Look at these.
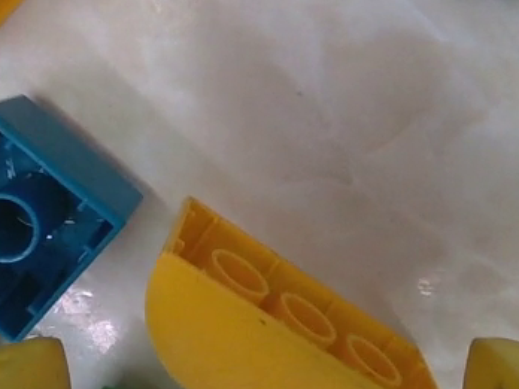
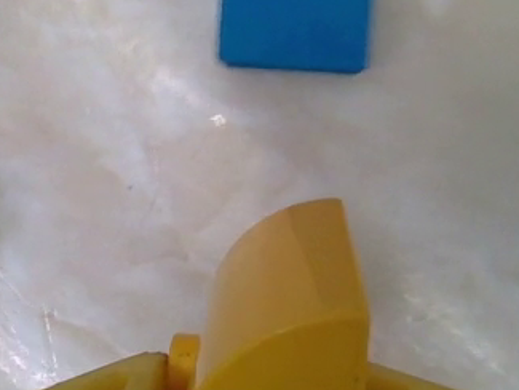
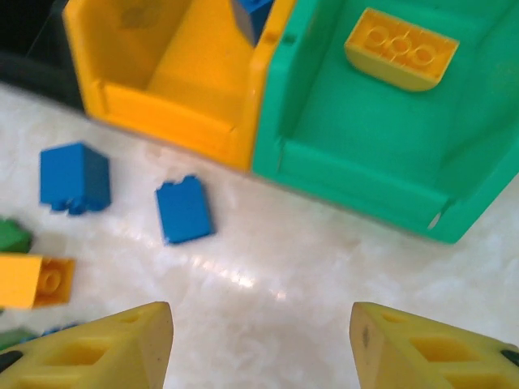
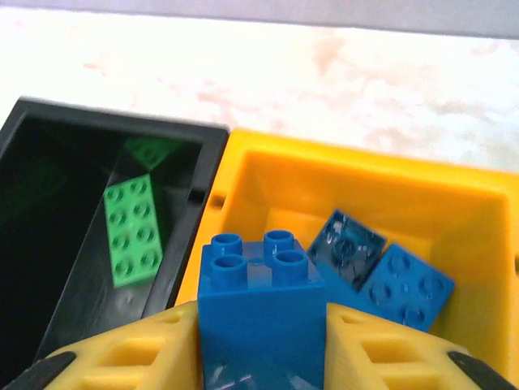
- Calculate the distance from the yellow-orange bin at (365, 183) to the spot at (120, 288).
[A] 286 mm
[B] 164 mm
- B
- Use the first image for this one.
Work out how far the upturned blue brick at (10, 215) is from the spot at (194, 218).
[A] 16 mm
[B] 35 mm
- B
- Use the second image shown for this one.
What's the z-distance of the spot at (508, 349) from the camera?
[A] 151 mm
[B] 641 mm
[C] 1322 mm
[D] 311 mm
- A
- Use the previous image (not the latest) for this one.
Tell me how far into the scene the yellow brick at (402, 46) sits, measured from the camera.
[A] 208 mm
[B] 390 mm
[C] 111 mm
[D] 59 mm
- A
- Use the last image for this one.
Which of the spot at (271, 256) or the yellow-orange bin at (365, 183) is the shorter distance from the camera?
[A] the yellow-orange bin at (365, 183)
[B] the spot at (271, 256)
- B
